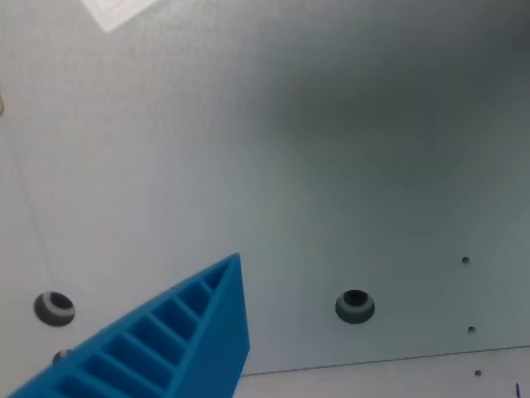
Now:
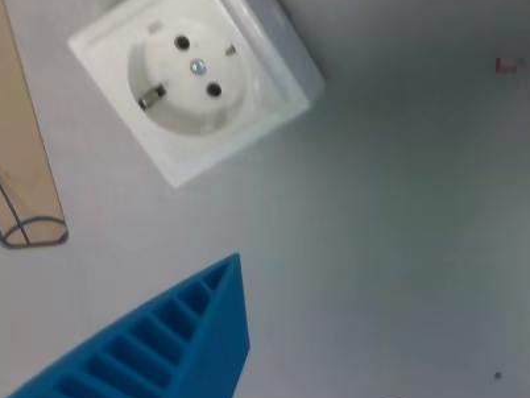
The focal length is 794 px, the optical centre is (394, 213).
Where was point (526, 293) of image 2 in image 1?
[495, 170]
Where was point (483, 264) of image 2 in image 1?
[449, 138]
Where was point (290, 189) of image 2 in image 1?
[241, 54]
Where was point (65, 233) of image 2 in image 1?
[1, 108]
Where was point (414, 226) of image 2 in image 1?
[375, 96]
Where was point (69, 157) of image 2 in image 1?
[0, 19]
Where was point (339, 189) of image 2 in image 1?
[294, 54]
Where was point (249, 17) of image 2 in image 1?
out of view
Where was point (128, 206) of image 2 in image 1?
[67, 74]
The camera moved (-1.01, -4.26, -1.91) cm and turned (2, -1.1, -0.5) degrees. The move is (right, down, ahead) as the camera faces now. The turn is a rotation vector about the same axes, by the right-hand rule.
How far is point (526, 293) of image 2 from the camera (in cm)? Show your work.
Match in image 1: (495, 170)
Lens distortion: small
Without the rotation = (495, 170) rotated by (-2, 1.1, 0.5) degrees = (511, 199)
Disparity in y = 199 - 293 = -94 px
Pixels from centre = 199 - 213 = -14 px
Depth = (focal length * move down - pixels from centre * move ahead) / disparity = (794 * (-4.26) - (-14) * (-1.91)) / (-94) = (-3382.44 - 26.74) / (-94) = -3409.18 / (-94) = 36.3 cm
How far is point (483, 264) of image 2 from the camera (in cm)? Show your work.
Match in image 1: (449, 138)
Lens distortion: small
Without the rotation = (449, 138) rotated by (-2, 1.1, 0.5) degrees = (465, 166)
Disparity in y = 166 - 264 = -98 px
Pixels from centre = 166 - 213 = -47 px
Depth = (focal length * move down - pixels from centre * move ahead) / disparity = (794 * (-4.26) - (-47) * (-1.91)) / (-98) = (-3382.44 - 89.77) / (-98) = -3472.21 / (-98) = 35.4 cm
